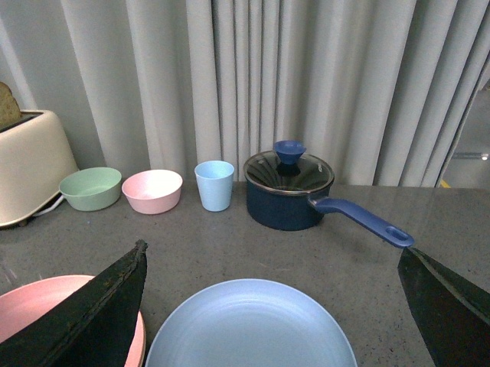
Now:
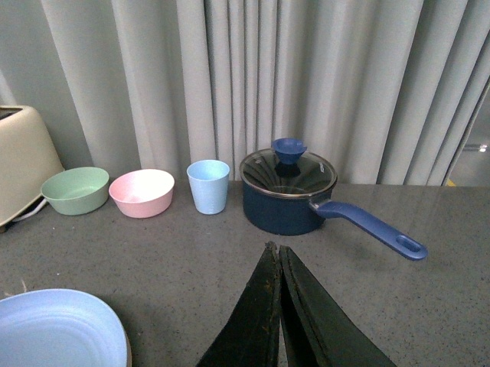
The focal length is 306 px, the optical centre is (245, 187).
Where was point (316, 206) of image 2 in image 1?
[314, 203]
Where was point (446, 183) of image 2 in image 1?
[440, 184]
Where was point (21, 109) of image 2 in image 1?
[41, 113]
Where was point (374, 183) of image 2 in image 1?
[370, 184]
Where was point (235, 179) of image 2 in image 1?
[239, 179]
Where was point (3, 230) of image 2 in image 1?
[24, 224]
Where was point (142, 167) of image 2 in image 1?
[151, 167]
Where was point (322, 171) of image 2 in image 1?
[320, 171]
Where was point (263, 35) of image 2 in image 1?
[266, 45]
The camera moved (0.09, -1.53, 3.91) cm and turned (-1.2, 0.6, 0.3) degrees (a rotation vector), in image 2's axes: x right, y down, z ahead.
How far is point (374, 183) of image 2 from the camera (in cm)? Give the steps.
In image 1: (370, 184)
Lens distortion: small
Without the rotation = (370, 184) rotated by (1.2, -0.6, -0.3) degrees = (366, 177)
Shift in x = 366 − 374 = -8 px, too small to triangulate
Depth by eye ≈ 68.2 cm
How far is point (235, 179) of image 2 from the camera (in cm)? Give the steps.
In image 1: (239, 179)
Lens distortion: small
Without the rotation = (239, 179) rotated by (1.2, -0.6, -0.3) degrees = (236, 173)
Shift in y = 173 − 179 = -6 px, too small to triangulate
Depth by eye ≈ 68.4 cm
